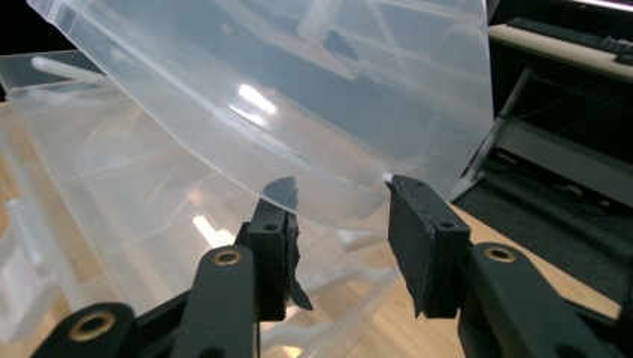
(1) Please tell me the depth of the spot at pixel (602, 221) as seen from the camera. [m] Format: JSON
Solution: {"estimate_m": 1.57}
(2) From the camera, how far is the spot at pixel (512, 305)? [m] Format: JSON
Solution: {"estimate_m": 0.06}
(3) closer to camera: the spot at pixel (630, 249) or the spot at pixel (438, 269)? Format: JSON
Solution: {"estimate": "spot at pixel (438, 269)"}
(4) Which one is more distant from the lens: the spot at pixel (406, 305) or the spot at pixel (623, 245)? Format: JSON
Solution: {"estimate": "spot at pixel (623, 245)"}
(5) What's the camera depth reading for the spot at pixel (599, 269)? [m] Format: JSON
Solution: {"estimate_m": 1.31}
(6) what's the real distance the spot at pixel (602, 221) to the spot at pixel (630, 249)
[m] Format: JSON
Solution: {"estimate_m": 0.17}
